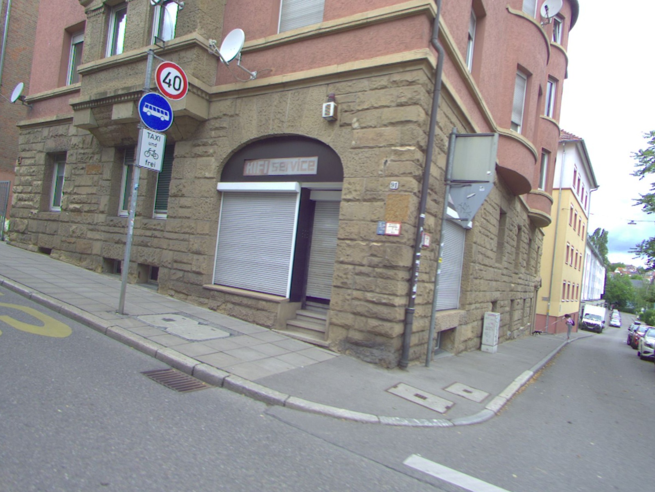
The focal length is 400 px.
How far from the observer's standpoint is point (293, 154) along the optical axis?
303 inches

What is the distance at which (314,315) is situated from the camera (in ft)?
24.8

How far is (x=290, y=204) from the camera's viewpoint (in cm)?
773

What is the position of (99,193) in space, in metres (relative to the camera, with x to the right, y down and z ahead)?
(-6.06, -1.32, 10.99)

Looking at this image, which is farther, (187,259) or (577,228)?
(577,228)

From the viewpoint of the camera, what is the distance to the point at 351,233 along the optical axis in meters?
6.70

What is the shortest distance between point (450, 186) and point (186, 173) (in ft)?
18.7

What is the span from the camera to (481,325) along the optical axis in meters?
11.1

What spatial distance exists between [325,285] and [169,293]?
12.4 ft

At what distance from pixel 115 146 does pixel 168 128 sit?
463 centimetres

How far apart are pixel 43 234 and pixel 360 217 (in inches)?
424

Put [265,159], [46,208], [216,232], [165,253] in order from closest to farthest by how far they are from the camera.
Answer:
[265,159] < [216,232] < [165,253] < [46,208]

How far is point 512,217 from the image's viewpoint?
14.2 metres

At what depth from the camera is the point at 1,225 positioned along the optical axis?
14.7 metres

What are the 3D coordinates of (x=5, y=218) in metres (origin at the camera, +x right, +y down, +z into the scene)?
(-11.42, -0.93, 14.75)

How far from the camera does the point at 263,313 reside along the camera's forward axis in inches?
299

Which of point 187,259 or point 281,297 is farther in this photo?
point 187,259

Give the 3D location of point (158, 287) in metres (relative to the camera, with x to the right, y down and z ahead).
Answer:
(-3.94, 0.93, 9.54)

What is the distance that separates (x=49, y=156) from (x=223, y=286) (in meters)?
8.36

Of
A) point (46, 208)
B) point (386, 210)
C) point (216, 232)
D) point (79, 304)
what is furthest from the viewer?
point (46, 208)

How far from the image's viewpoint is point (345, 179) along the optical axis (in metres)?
7.01

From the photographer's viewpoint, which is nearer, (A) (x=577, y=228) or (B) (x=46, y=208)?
(B) (x=46, y=208)

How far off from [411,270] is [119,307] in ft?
16.8
